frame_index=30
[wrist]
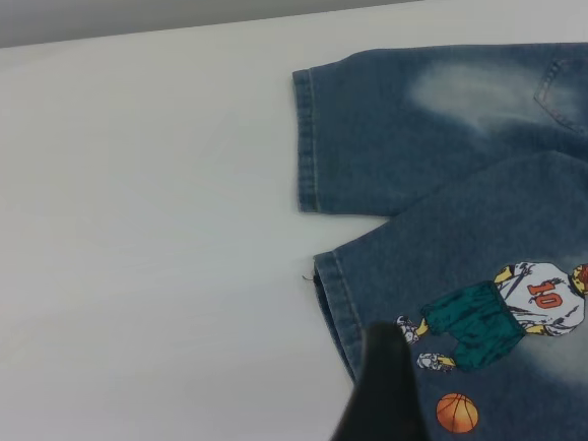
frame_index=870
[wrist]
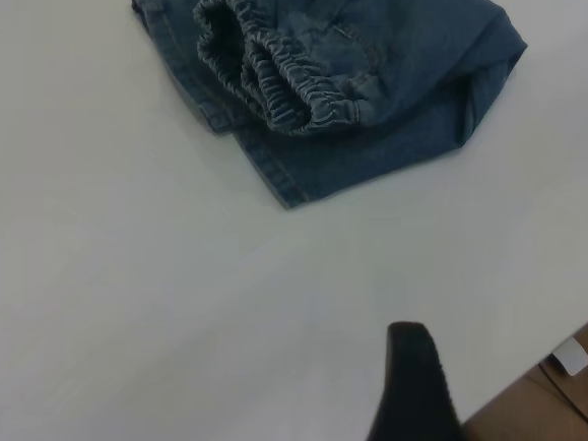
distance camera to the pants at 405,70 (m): 0.516
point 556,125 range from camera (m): 0.561
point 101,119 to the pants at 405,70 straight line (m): 0.268
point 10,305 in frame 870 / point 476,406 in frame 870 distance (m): 0.344
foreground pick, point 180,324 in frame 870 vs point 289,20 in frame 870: point 180,324 in frame 870
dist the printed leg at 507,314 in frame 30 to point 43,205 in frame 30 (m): 0.411
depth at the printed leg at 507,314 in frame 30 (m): 0.466
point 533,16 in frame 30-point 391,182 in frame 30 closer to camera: point 391,182 in frame 30
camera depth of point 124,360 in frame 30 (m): 0.478
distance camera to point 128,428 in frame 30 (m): 0.447
